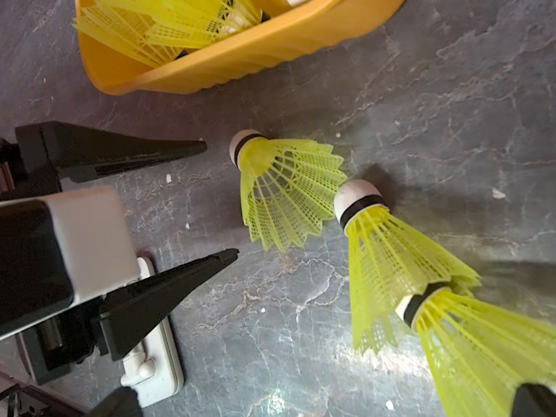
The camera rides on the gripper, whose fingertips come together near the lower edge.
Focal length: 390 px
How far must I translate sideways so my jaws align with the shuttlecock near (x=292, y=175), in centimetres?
Close to 2.2 cm left.

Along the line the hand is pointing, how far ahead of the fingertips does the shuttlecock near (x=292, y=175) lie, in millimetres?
Still 156 mm.

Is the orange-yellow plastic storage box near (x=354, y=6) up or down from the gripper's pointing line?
It's up.

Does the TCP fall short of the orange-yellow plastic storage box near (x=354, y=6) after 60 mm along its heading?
Yes.

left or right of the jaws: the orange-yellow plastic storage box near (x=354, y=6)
Right, judging by the image.

